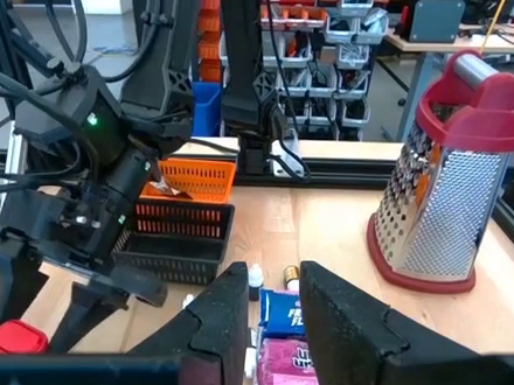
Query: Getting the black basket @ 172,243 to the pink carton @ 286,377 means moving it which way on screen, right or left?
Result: Right
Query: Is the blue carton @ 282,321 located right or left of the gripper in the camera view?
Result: Right
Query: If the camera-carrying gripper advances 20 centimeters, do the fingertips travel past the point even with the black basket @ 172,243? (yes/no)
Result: No
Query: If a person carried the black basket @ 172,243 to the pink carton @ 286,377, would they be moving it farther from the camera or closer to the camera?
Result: Closer
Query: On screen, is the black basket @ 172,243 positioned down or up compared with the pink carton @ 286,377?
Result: Up
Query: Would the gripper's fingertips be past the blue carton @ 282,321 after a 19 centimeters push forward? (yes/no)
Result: Yes
